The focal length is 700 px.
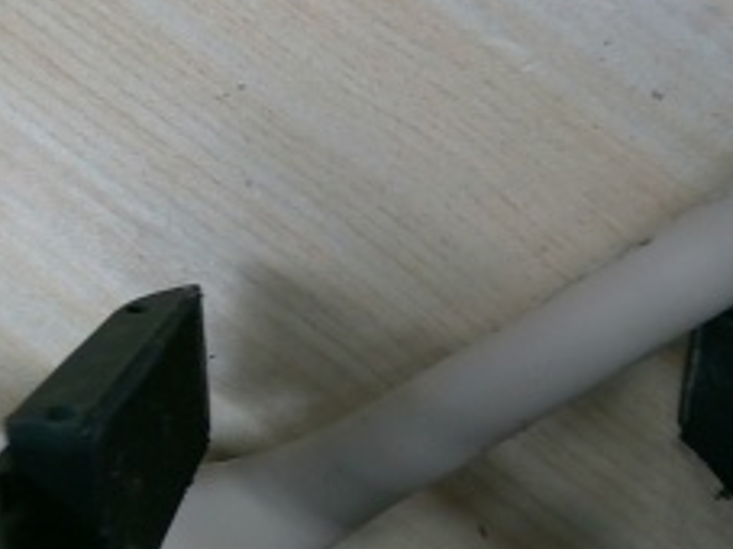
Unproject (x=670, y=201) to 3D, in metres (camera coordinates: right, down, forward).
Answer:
(0.045, -0.011, 0.104)

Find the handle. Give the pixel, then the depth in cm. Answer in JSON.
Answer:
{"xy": [670, 279], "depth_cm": 8.6}

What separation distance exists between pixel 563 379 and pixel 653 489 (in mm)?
30

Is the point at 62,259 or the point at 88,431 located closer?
the point at 88,431

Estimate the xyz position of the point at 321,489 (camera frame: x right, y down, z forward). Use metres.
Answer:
(-0.006, 0.031, 0.099)

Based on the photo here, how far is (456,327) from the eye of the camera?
0.366 feet

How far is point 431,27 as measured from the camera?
0.338ft

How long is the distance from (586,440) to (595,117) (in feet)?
0.171

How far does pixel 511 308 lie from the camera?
0.360ft

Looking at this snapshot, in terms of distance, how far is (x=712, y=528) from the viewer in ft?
0.377

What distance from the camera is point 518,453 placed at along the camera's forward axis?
117 mm

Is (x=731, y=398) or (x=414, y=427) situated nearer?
(x=731, y=398)

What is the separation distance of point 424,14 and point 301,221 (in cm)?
3.6

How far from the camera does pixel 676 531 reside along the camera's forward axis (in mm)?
116

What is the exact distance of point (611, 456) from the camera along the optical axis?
0.115m

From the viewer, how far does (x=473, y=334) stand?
111 mm

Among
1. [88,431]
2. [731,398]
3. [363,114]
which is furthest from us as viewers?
[363,114]
